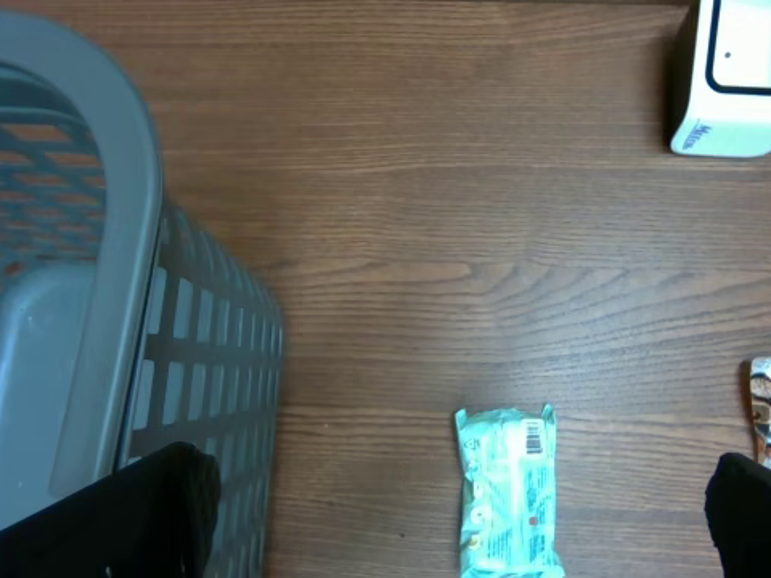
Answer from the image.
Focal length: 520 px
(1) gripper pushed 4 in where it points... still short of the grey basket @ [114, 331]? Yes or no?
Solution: no
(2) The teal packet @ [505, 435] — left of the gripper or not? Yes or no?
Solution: no
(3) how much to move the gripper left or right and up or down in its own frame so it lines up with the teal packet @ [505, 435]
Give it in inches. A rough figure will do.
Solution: 1 in right, 8 in down
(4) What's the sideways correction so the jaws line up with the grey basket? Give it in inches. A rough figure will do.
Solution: 4 in left
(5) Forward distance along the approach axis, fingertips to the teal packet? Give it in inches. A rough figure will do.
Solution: about 9 in
